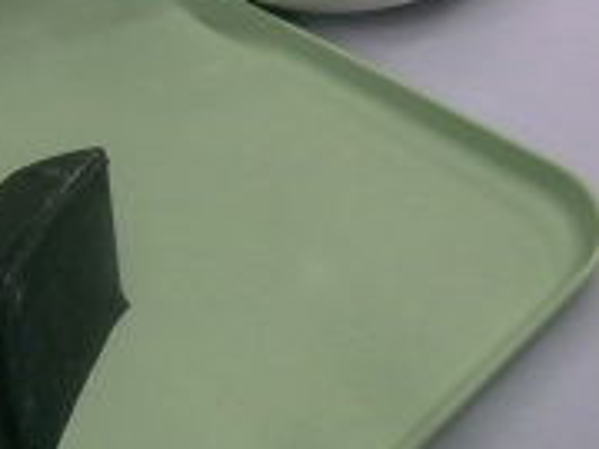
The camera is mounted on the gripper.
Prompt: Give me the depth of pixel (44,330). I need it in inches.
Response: 3.3 inches

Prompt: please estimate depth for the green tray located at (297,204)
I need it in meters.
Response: 0.255 meters

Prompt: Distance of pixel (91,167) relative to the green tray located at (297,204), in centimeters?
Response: 15.9 centimeters

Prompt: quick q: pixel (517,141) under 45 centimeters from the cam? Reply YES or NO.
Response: YES

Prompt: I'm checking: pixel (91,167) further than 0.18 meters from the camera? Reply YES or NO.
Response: NO

